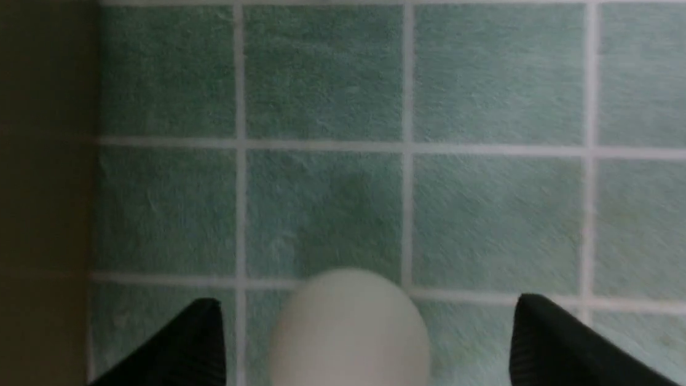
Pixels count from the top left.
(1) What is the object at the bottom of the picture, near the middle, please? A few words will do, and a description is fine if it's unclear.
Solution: A pale, rounded object, possibly a ball
(2) Say the depth of the spot at (603, 133). Answer in centimetres. Digits only.
Solution: 15.3
(3) What depth does the camera see the point at pixel (350, 338) at? Answer in centimetres. Digits only.
Solution: 14.7
(4) From where the camera is, is the spot at (167, 380) the more distant one compared to the spot at (98, 332)? Answer yes or no.
Solution: No.
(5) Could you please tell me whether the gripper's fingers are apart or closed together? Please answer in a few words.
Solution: Apart
(6) Does the spot at (549, 121) fall at a range of less than 40 centimeters from the camera? Answer yes or no.
Solution: Yes.
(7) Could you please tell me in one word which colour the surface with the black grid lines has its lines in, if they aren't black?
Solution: White
